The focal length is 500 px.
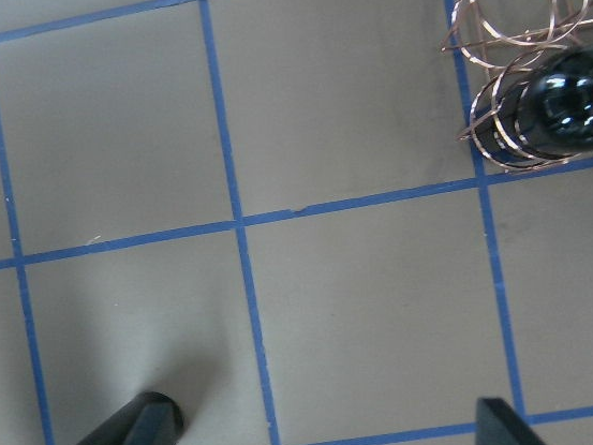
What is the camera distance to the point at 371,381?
0.50 m

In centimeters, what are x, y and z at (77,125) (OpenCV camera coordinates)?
(-23.1, -10.2, 51.9)

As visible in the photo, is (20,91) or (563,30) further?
(20,91)

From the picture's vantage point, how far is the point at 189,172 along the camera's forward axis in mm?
512

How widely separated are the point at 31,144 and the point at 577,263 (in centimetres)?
57.1

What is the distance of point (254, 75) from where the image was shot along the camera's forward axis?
19.96 inches

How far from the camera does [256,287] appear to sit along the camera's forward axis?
1.665ft

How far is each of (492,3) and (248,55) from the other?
24.7 centimetres

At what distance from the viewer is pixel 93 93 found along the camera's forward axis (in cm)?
51.8

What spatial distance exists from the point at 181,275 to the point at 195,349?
0.08m

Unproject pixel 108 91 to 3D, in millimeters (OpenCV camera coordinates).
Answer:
(-197, -137, 517)

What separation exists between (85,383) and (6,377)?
8.8 centimetres

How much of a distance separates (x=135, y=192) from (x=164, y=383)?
202 mm

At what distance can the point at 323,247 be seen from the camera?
1.650 ft

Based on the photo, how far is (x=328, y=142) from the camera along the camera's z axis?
1.648ft

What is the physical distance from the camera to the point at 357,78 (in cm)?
50.0

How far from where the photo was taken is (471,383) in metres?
0.49

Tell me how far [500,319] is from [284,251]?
0.22 meters

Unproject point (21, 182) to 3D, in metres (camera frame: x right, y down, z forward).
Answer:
(-0.293, -0.042, 0.523)
